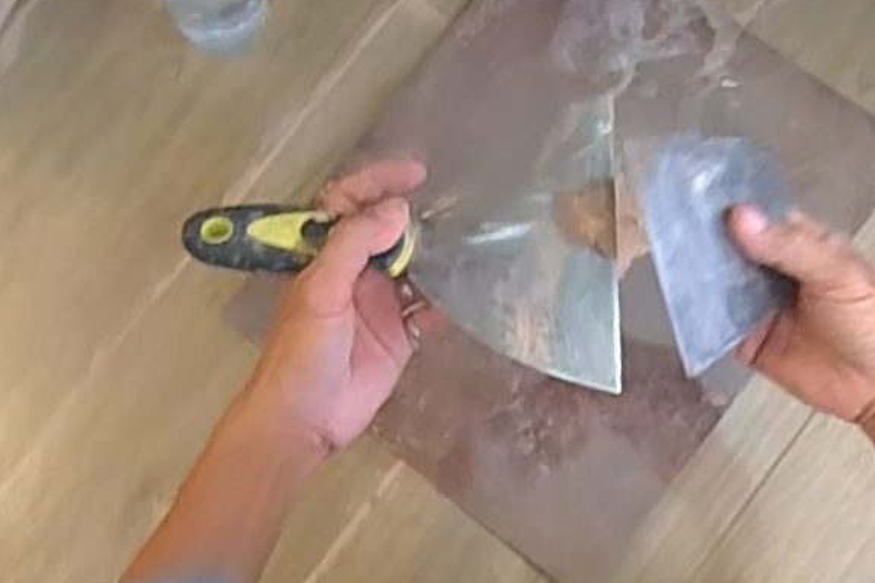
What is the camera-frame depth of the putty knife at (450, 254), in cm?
43.6
